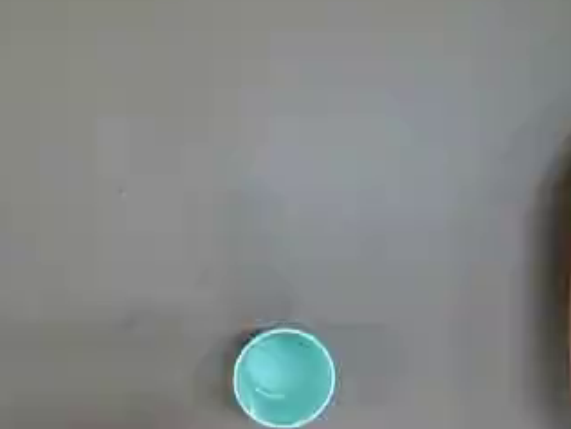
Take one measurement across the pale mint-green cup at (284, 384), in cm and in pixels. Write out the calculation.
Real span ≈ 8.2 cm
Opposite edges: (284, 328), (284, 428)
Span in the image = 428 - 328 = 100 px
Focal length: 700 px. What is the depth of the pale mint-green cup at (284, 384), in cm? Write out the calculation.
Depth = focal length × real span / span in the image = 700 × 8.2 / 100 = 57.4 cm
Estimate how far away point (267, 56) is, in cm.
58.1
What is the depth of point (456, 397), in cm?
62.1
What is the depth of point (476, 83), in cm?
58.8
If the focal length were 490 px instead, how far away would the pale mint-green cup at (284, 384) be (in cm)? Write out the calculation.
Depth = focal length × real span / span in the image = 490 × 8.2 / 100 = 40.2 cm
